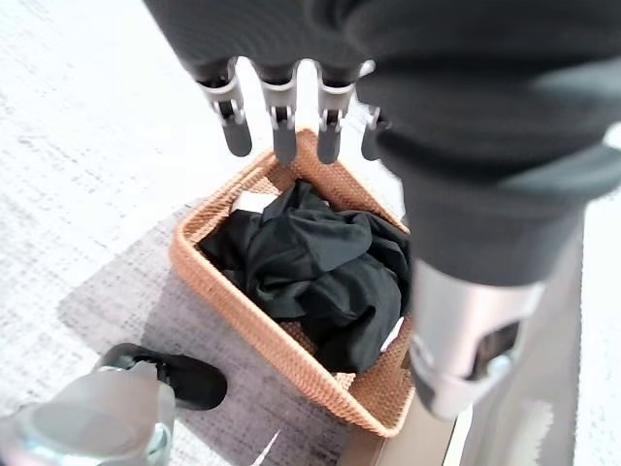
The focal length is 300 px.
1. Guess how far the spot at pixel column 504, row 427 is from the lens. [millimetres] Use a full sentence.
Relative to the camera, the spot at pixel column 504, row 427 sits at a depth of 416 mm.
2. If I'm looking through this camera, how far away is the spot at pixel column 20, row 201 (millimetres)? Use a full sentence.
Relative to the camera, the spot at pixel column 20, row 201 sits at a depth of 509 mm.
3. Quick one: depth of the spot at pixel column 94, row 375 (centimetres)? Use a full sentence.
The spot at pixel column 94, row 375 has a depth from the camera of 31 cm.
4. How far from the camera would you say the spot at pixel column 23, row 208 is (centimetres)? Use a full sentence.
The estimated depth of the spot at pixel column 23, row 208 from the camera is 51 cm.
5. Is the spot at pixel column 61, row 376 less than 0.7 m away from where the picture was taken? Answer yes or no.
yes
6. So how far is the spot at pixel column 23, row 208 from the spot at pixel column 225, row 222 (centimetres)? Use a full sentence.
The vector from the spot at pixel column 23, row 208 to the spot at pixel column 225, row 222 has a length of 34 cm.
